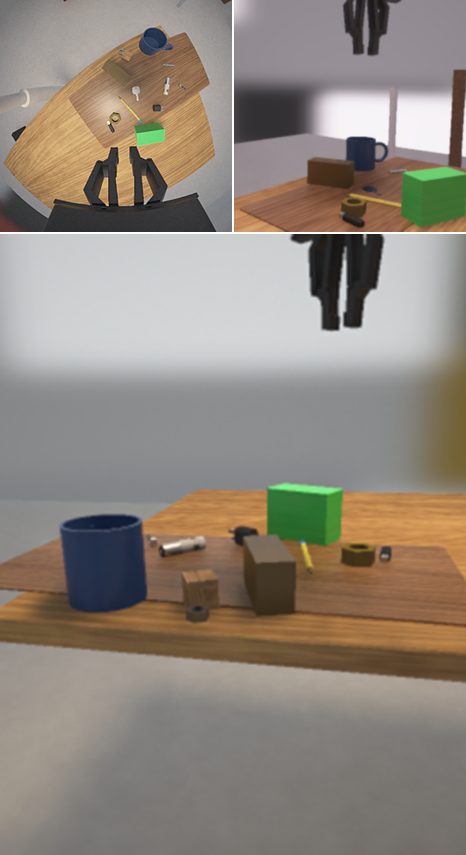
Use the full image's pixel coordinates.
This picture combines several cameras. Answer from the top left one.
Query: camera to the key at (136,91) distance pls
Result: 41cm
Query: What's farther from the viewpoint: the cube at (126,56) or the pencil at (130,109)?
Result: the pencil
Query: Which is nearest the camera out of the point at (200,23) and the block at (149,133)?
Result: the block at (149,133)
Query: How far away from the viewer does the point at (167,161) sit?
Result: 50cm
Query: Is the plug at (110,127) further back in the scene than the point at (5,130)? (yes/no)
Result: no
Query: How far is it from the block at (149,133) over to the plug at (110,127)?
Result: 15cm
